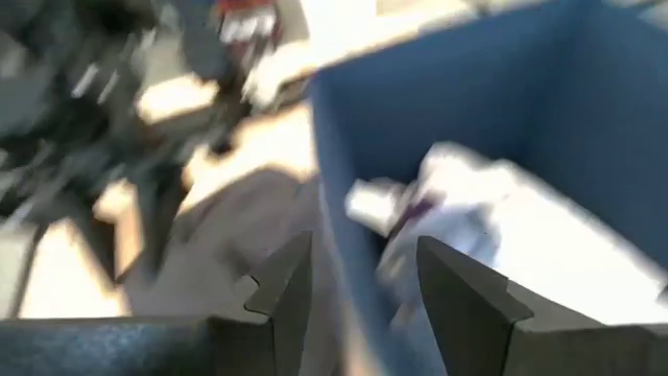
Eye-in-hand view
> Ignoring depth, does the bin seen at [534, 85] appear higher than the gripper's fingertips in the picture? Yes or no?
Yes.
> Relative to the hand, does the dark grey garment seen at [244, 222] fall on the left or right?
Confirmed: left.
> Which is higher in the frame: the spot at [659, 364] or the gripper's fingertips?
The gripper's fingertips are higher in the frame.
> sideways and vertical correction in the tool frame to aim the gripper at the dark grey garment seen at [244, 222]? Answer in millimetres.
The alignment correction needed for the dark grey garment seen at [244, 222] in the end effector's frame is 125 mm to the left and 132 mm down.
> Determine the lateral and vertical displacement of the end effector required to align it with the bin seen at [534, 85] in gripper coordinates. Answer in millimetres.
To center the bin seen at [534, 85] on the tool axis, the gripper moves 188 mm to the right and 36 mm up.
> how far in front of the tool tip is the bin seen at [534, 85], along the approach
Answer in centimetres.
Around 25.4 cm to go.
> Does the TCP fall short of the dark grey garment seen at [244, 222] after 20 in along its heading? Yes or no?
No
